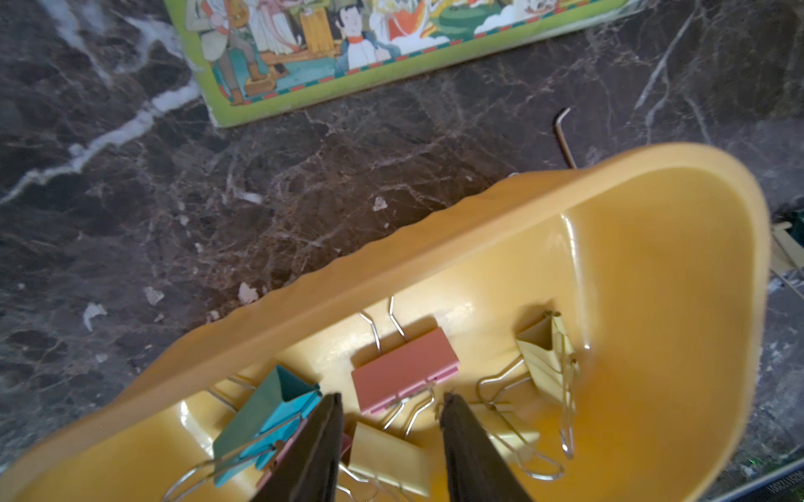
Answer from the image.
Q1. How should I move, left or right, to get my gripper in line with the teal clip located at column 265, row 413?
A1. left

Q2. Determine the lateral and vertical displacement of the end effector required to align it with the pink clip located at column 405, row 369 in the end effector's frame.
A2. 6 mm right; 23 mm down

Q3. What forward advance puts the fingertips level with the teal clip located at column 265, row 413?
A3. 17 mm

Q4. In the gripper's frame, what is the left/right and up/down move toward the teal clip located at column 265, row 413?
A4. 55 mm left; 27 mm down

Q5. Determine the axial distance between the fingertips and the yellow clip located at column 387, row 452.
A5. 25 mm

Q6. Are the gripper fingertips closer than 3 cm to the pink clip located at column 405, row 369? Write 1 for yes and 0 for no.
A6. 0

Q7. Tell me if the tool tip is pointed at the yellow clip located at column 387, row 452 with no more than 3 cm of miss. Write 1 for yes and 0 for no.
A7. 0

